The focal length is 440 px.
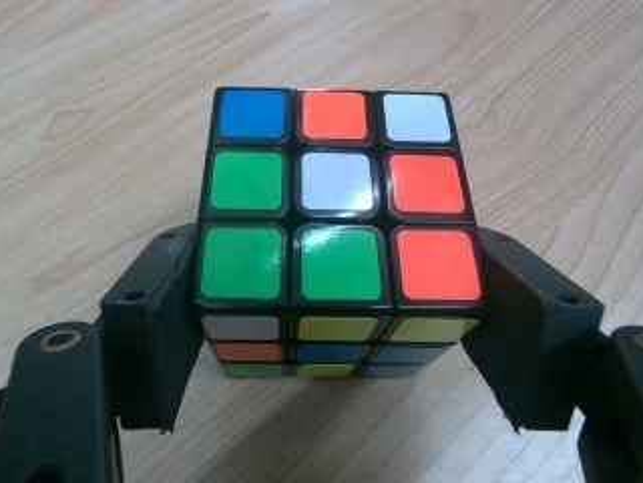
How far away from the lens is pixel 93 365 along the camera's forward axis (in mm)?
59

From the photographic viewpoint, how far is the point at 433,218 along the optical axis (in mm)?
82

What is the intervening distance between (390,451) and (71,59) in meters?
0.196

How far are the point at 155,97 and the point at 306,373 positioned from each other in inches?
4.95

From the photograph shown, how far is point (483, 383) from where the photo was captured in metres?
0.131

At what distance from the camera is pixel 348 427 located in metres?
0.123

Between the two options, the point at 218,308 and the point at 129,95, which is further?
the point at 129,95

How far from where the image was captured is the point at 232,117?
8.7 centimetres

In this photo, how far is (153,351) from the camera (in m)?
0.067

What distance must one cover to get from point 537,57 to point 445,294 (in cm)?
16.7

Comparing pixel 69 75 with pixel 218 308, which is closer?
pixel 218 308

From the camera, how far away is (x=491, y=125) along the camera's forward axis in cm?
17.7

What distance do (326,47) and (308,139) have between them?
0.125 metres

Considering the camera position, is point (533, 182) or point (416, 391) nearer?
point (416, 391)

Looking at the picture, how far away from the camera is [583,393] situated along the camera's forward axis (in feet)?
0.238

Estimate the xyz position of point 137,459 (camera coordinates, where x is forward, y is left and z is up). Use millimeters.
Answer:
(114, 50, -59)

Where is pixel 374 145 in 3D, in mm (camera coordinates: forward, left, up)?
(87, -10, 19)
